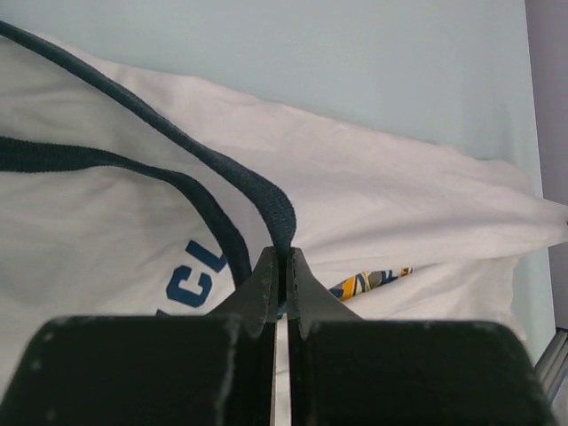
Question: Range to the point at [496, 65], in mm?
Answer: 467 mm

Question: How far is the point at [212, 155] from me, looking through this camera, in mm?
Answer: 171 mm

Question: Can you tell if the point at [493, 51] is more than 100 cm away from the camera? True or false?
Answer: false

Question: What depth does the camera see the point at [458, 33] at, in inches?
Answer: 15.7 in

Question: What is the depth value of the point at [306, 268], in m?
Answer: 0.117 m

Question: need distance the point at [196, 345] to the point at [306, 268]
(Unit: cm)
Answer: 8.6 cm

